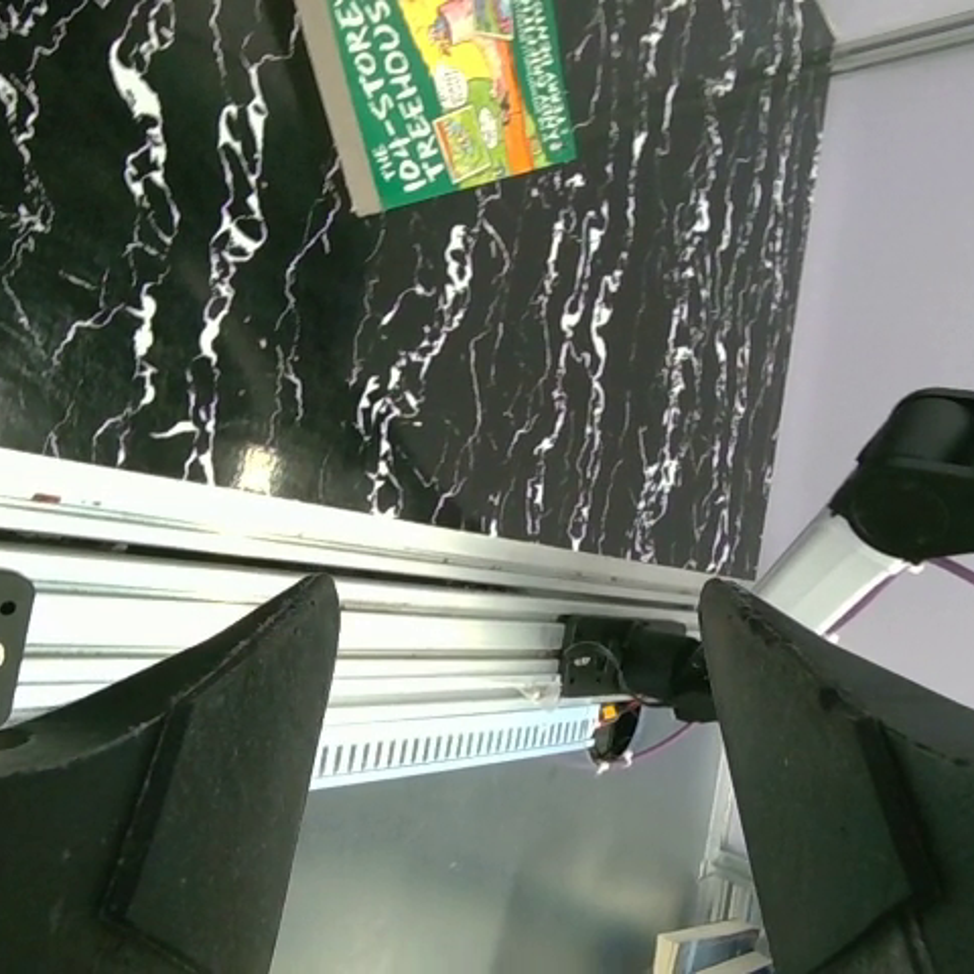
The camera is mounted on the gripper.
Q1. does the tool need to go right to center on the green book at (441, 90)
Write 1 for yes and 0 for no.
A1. 0

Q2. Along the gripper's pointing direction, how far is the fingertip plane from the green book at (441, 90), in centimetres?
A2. 41.6 cm

